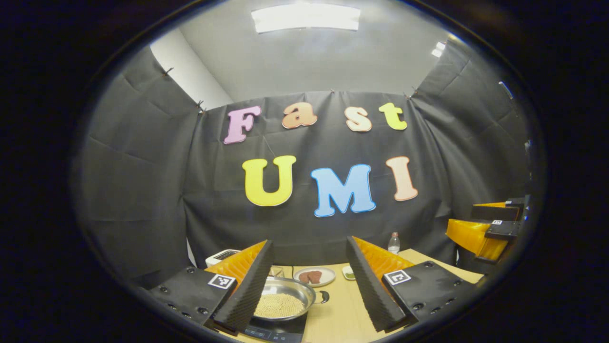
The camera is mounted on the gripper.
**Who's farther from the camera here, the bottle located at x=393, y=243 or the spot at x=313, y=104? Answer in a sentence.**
When the bottle located at x=393, y=243 and the spot at x=313, y=104 are compared by camera distance, the farther is the spot at x=313, y=104.

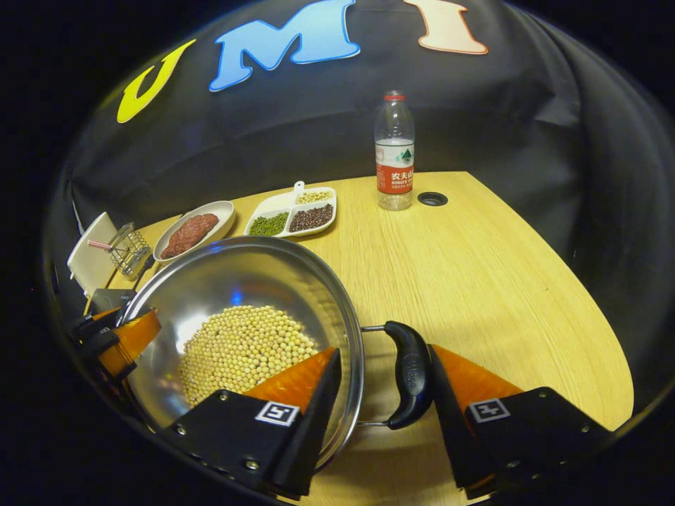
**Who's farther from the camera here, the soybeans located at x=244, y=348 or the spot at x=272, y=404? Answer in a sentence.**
When the soybeans located at x=244, y=348 and the spot at x=272, y=404 are compared by camera distance, the farther is the soybeans located at x=244, y=348.

